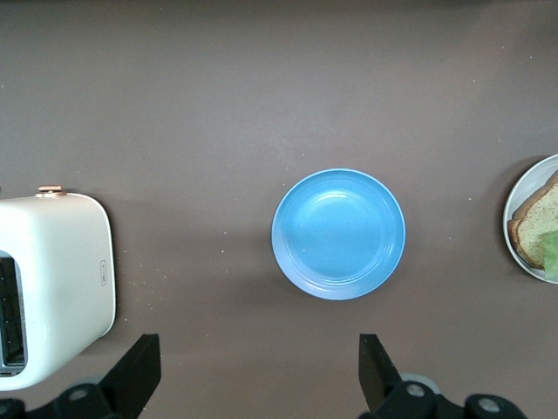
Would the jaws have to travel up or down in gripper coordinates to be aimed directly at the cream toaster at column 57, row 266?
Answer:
Shift down.
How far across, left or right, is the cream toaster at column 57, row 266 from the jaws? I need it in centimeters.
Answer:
25.9 cm to the left, more or less.
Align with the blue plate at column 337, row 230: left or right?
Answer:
Right!
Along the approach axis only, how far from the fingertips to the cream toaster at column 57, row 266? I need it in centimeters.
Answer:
Around 23.5 cm to go.
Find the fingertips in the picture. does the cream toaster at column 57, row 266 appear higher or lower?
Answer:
The cream toaster at column 57, row 266 is higher in the picture.
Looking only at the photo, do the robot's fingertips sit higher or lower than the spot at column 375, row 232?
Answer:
In the photo, the robot's fingertips appear lower than the spot at column 375, row 232.
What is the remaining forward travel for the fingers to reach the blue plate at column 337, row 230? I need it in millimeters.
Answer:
It's 357 mm.
